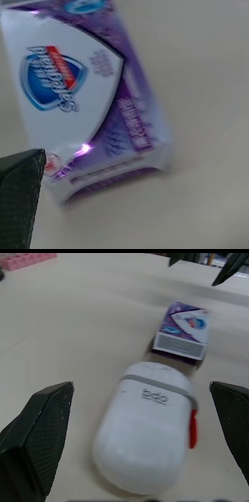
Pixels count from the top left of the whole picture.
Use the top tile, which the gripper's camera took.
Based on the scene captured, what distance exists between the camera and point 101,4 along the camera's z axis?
7.24 inches

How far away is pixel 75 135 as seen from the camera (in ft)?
0.48

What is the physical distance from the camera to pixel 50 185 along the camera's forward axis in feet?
0.45

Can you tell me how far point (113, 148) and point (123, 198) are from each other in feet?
0.11

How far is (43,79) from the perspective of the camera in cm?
15.9

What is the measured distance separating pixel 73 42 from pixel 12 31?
0.107 ft

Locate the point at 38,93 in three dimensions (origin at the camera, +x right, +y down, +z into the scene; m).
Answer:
(-0.040, -0.014, 0.155)

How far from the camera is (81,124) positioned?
0.489 feet

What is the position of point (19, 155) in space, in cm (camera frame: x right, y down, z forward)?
(-3.0, 0.9, 9.5)

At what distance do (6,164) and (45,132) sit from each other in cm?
6.7

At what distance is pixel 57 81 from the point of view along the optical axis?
6.24 inches

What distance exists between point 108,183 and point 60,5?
0.10 meters

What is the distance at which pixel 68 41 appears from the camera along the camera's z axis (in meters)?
0.17

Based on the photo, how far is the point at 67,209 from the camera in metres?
0.16
